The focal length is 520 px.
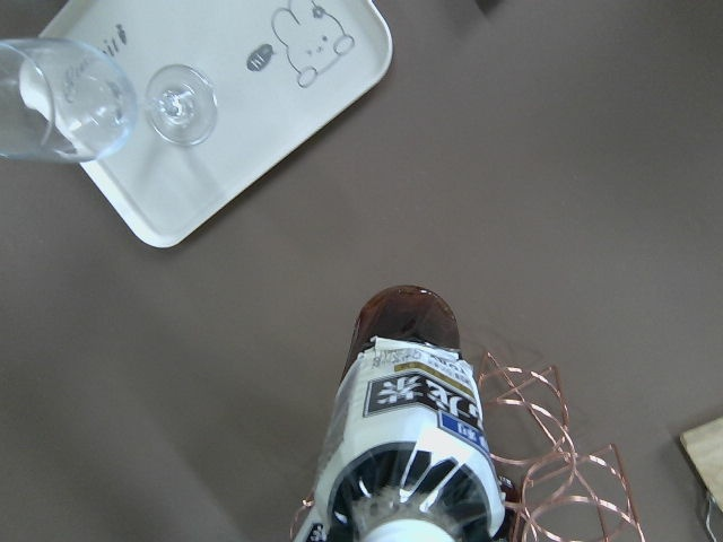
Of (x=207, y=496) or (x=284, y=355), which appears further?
(x=207, y=496)

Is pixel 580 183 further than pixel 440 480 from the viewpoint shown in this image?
Yes

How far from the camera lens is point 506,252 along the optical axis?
0.466m

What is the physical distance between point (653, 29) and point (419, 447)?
0.389 metres

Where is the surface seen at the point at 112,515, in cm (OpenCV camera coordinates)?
(-30.9, 30.4, 64.3)

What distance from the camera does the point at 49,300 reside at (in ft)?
1.873

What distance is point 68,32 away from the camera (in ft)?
1.587

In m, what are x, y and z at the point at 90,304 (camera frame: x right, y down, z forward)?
(-0.293, 0.038, 0.562)

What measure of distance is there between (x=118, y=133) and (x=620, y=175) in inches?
15.24

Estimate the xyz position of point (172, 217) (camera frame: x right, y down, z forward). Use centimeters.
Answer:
(-18.9, -5.2, 51.8)

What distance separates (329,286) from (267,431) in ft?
0.608

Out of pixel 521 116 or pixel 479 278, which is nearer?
pixel 521 116

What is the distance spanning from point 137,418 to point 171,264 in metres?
0.195

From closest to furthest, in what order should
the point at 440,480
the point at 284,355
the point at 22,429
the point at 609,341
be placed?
1. the point at 440,480
2. the point at 609,341
3. the point at 284,355
4. the point at 22,429

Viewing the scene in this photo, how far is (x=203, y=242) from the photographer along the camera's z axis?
517 mm

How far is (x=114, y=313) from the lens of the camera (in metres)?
0.560

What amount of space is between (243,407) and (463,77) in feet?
1.299

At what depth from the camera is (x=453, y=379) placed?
0.215 meters

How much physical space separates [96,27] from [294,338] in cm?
34.4

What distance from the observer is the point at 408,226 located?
1.558ft

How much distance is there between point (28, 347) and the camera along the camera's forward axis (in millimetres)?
594

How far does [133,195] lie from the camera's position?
51.8 cm

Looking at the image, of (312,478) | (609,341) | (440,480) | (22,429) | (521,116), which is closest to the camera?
(440,480)
